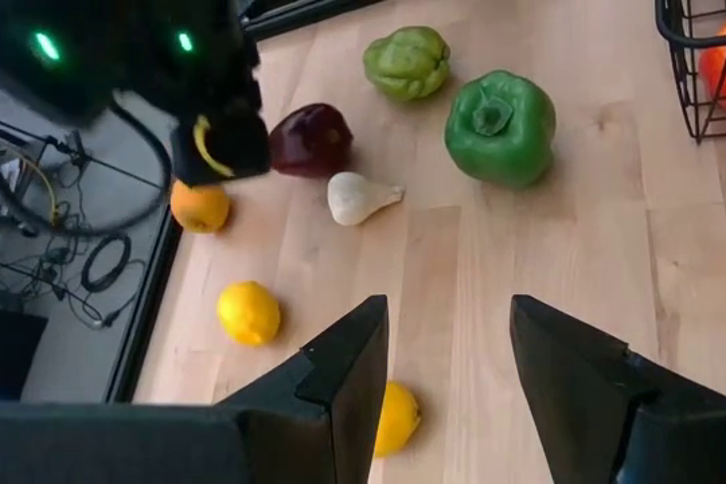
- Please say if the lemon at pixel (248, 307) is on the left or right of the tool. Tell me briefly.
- Left for the lemon at pixel (248, 307).
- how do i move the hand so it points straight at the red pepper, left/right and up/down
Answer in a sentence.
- Correction is 10.5cm left and 1.1cm up.
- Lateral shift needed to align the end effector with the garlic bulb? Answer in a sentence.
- That's 5.7cm left.
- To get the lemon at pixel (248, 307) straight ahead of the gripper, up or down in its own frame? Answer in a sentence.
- It's down in the gripper's frame.
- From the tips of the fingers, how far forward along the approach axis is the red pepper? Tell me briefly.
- Close to 31.6cm.
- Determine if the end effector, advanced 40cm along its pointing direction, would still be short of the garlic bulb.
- no
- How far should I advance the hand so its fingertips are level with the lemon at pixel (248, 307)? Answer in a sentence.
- That'd be 24.1cm.
